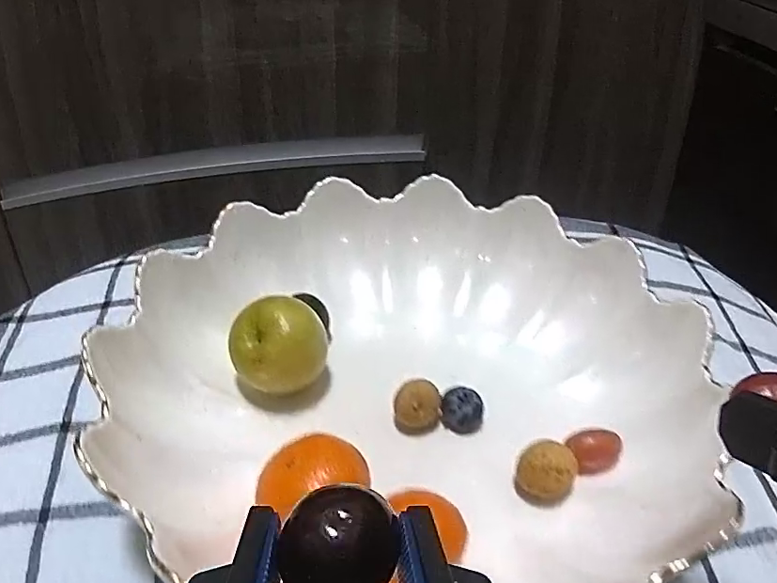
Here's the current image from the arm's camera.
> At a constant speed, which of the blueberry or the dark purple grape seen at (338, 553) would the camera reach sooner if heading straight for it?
the dark purple grape
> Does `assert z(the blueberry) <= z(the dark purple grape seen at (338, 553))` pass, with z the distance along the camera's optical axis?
no
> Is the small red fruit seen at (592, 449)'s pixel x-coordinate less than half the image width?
no
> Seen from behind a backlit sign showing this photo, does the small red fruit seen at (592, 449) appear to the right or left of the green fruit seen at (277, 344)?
left
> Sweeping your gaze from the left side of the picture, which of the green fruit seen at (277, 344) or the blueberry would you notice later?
the blueberry
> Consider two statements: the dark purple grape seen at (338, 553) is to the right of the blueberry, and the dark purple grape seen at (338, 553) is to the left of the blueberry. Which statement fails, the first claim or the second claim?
the first claim
